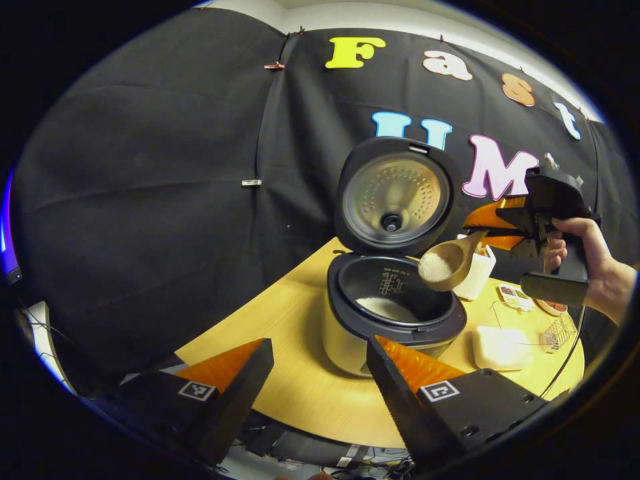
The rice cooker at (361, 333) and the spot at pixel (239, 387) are 0.190 metres apart.
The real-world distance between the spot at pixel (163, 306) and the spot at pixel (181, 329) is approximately 0.163 metres.
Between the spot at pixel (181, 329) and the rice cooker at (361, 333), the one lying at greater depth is the spot at pixel (181, 329).
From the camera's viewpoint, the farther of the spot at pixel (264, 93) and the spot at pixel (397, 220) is the spot at pixel (264, 93).
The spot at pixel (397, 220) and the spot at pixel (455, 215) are 0.535 metres apart.
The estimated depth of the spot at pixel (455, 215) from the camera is 0.732 metres.
